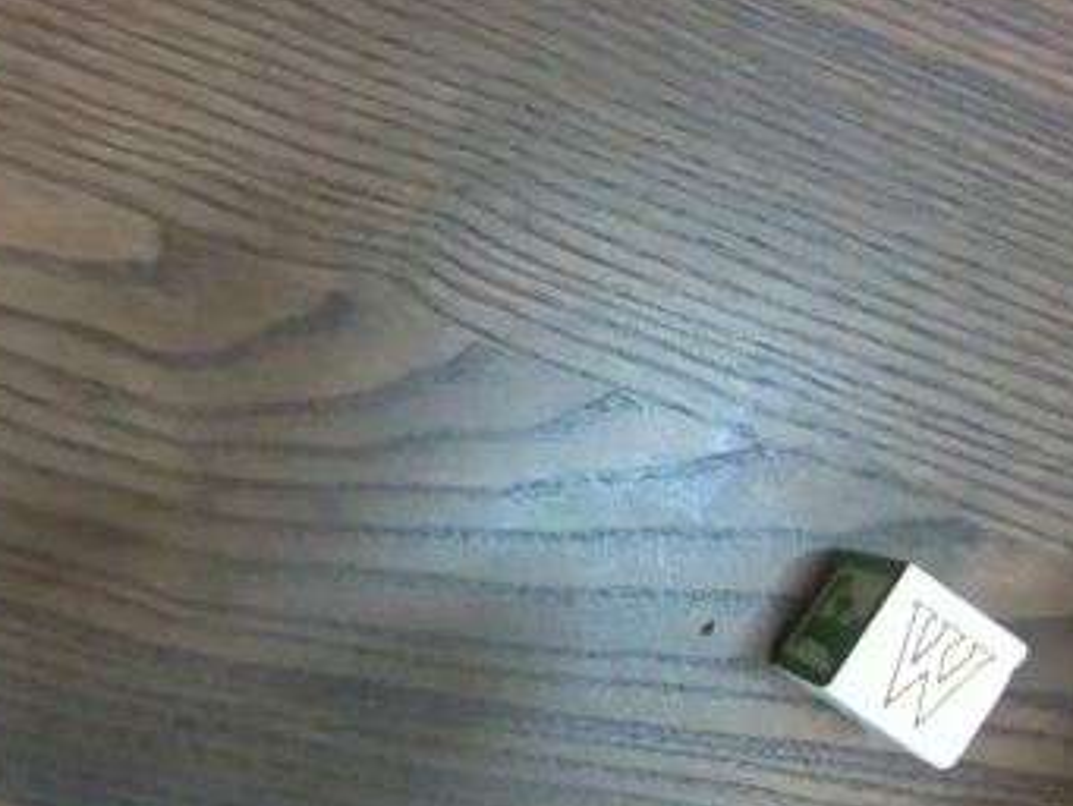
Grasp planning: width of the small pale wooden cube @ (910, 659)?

That'd be about 3.8 cm.

